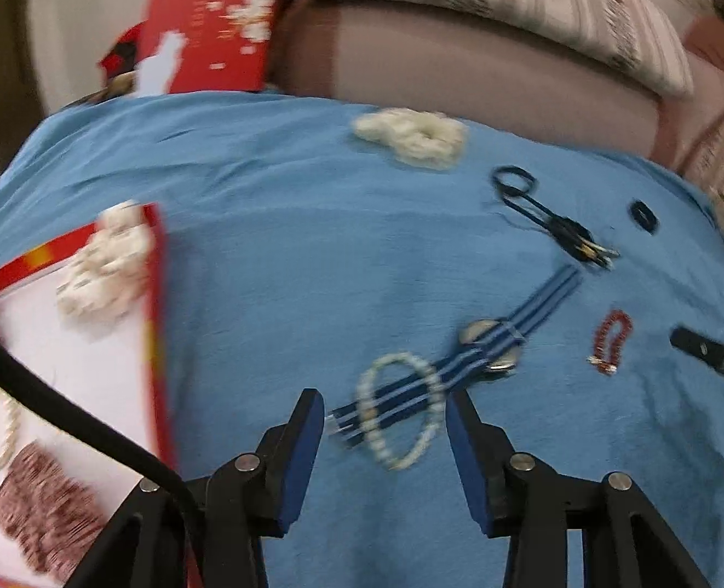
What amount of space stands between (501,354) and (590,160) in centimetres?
46.3

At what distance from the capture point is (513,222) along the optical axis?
285mm

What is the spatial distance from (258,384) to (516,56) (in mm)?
566

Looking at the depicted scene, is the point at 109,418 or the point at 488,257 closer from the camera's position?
the point at 109,418

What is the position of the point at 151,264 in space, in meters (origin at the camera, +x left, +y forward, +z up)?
(0.137, 0.189, 0.021)

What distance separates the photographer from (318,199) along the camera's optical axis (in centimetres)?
27.7

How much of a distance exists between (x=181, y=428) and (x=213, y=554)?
0.136 metres

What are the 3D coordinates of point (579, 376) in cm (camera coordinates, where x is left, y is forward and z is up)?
(-15.0, 19.4, -5.6)

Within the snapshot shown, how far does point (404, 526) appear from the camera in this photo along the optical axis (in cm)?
13.6

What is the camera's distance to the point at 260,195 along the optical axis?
11.01 inches

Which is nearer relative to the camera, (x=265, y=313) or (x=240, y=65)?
(x=265, y=313)

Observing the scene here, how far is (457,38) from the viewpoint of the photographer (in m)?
0.392

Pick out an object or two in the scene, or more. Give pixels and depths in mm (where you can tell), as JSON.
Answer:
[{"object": "red tray", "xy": [154, 294], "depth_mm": 182}, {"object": "pearl bracelet", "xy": [400, 410]}, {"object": "striped watch", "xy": [490, 346], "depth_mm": 199}]

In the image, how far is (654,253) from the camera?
0.950 ft

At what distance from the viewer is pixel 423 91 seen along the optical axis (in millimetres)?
448

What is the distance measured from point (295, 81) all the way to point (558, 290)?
481mm

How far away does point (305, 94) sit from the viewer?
0.466 meters

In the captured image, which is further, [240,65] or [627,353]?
[240,65]
